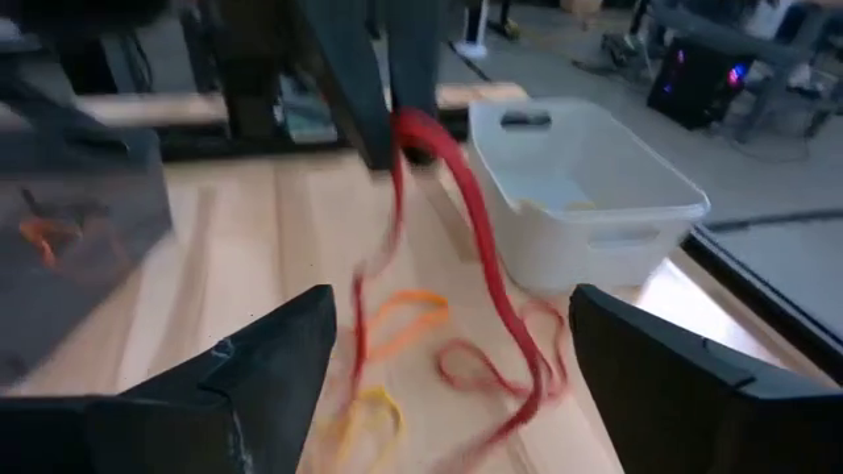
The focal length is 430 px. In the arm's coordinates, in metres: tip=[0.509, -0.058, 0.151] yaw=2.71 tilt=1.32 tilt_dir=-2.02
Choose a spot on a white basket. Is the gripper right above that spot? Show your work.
White basket: pixel (596, 196)
Spot straight below the gripper: below the image
Gap right in the image: about 0.177 m
Gap up in the image: about 0.295 m
Image right, in the arm's axes = (cos(yaw), sin(yaw)) = (cos(2.71), sin(2.71)) = (-0.908, 0.418)
Image up, in the arm's axes = (-sin(yaw), cos(yaw)) = (-0.418, -0.908)
Move = gap right * image right + gap up * image up = 0.177 * (-0.908, 0.418) + 0.295 * (-0.418, -0.908) = (-0.284, -0.194) m
Goal = tip + move = (0.509, -0.058) + (-0.284, -0.194) = (0.225, -0.252) m
Length of the move = sqrt((-0.284)^2 + (-0.194)^2) = 0.344 m
Lined up (within 0.02 m)? 0.344 >= 0.02, so no
